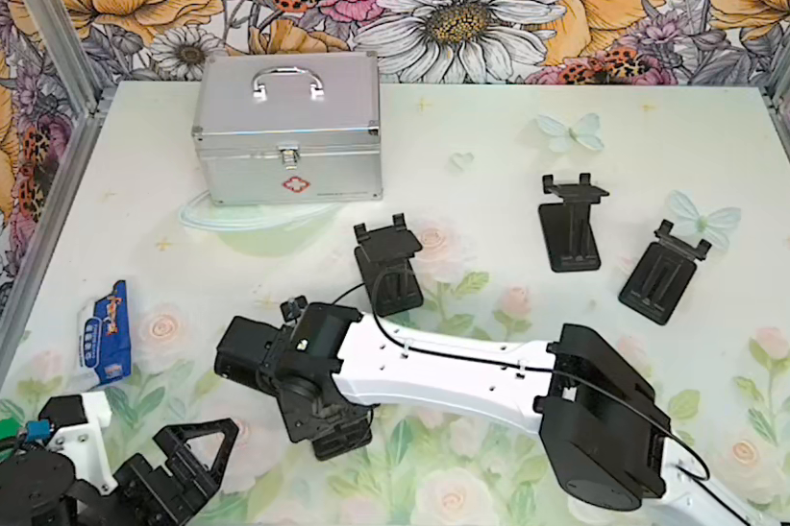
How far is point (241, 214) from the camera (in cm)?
106.8
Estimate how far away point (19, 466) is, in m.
0.486
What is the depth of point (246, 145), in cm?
99.0
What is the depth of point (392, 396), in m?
0.592
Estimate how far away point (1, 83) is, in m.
1.018
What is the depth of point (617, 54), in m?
1.236
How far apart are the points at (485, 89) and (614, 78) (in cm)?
22.8
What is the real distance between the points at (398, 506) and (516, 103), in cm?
66.3
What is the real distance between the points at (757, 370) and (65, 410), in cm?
79.6
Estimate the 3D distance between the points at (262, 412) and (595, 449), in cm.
50.2
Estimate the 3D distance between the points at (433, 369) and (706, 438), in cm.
47.7
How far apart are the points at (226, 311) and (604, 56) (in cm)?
73.2
